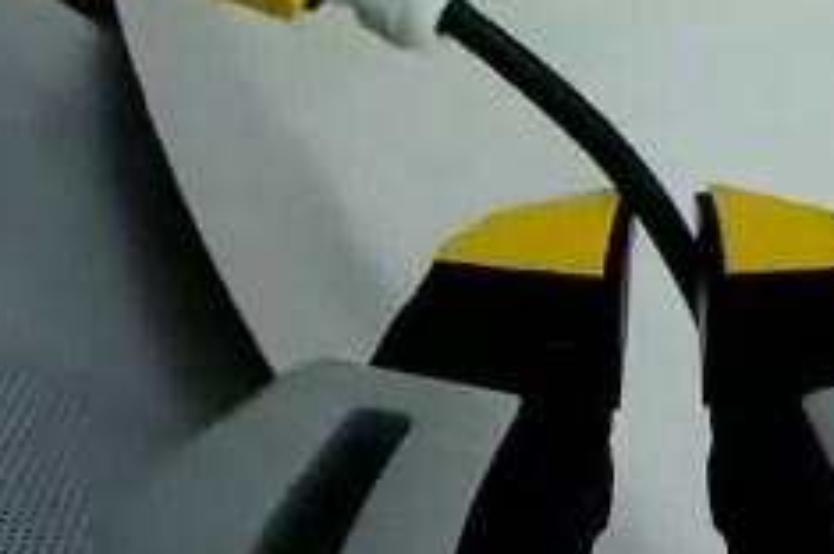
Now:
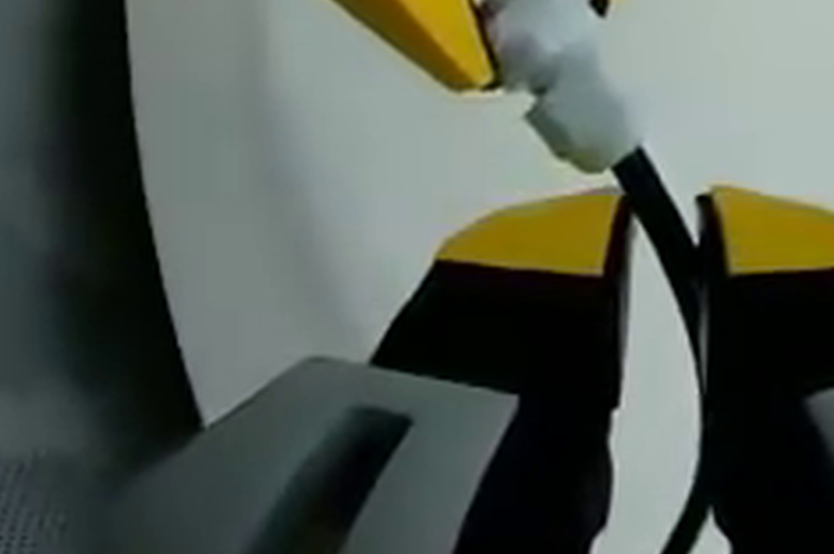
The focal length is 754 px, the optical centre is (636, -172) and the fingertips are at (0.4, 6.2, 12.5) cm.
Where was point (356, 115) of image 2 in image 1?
[357, 132]
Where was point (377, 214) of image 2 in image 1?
[398, 212]
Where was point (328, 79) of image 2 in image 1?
[326, 112]
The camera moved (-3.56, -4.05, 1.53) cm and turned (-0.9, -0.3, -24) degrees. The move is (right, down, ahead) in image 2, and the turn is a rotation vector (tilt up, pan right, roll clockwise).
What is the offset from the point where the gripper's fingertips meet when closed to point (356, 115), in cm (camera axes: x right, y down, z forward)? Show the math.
Same point in image 1: (357, 132)
Lens distortion: too large to triangulate
Estimated depth ≈ 25.1 cm
Right of the camera ≈ -10.3 cm
Down from the camera ≈ 10.6 cm
Offset = (right, down, depth) - fingertips = (-10.3, 10.6, 25.1) - (0.4, 6.2, 12.5) = (-10.7, 4.4, 12.6) cm
Between the fingers? no
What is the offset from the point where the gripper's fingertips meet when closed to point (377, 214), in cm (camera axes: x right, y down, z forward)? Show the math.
Same point in image 1: (398, 212)
Lens distortion: too large to triangulate
Estimated depth ≈ 22.6 cm
Right of the camera ≈ -9.0 cm
Down from the camera ≈ 13.4 cm
Offset = (right, down, depth) - fingertips = (-9.0, 13.4, 22.6) - (0.4, 6.2, 12.5) = (-9.4, 7.2, 10.1) cm
Between the fingers? no
